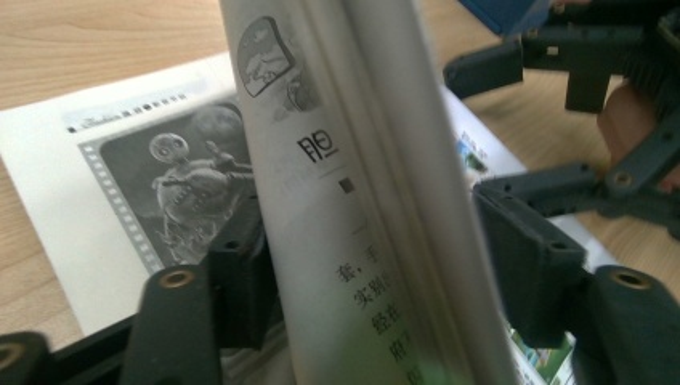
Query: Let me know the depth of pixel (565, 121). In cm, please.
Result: 23.9 centimetres
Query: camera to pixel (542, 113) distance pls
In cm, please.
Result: 23.5 centimetres
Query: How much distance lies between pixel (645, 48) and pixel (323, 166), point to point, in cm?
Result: 16.8 centimetres
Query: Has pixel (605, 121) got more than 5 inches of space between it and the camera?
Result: yes
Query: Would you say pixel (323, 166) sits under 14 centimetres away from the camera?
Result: yes
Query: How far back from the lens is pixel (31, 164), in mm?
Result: 128 millimetres
